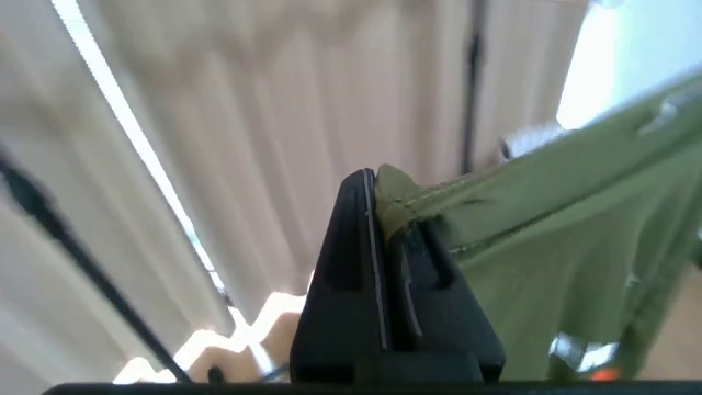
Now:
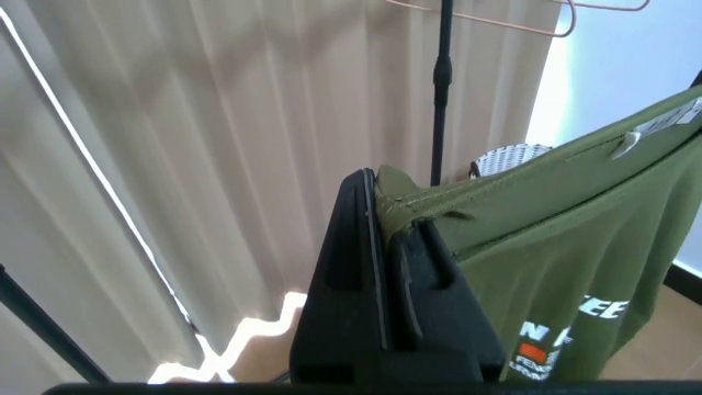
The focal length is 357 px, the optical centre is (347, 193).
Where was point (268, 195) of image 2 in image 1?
[299, 175]
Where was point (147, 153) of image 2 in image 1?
[188, 130]
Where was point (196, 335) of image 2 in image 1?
[229, 307]
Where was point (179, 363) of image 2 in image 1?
[212, 331]
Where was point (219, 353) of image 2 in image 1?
[250, 323]
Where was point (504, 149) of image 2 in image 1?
[534, 129]
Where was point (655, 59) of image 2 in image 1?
out of view
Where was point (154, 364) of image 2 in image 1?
[190, 330]
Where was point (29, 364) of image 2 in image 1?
[84, 324]
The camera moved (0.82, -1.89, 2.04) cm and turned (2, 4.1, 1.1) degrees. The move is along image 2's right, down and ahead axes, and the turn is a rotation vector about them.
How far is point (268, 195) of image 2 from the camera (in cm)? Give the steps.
In image 1: (299, 175)
Lens distortion: small
Without the rotation = (299, 175) rotated by (-2, -4.1, -1.1) degrees = (273, 189)
Parallax in y = 189 - 195 = -6 px, too small to triangulate
Depth ~ 90.7 cm
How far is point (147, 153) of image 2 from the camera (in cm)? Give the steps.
In image 1: (188, 130)
Lens distortion: small
Without the rotation = (188, 130) rotated by (-2, -4.1, -1.1) degrees = (156, 144)
Parallax in x = 156 - 147 = 9 px, too small to triangulate
Depth ~ 70.6 cm
